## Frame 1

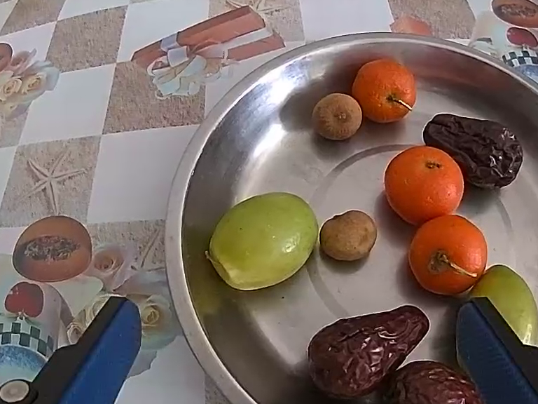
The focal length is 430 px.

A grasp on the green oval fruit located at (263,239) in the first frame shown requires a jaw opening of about 4.9 centimetres.
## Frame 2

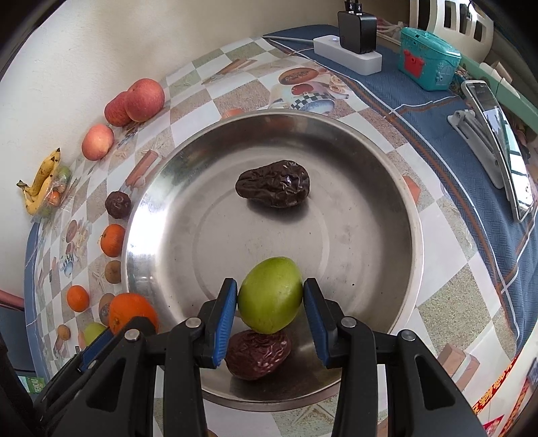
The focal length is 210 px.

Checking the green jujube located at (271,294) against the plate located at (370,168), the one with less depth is the green jujube.
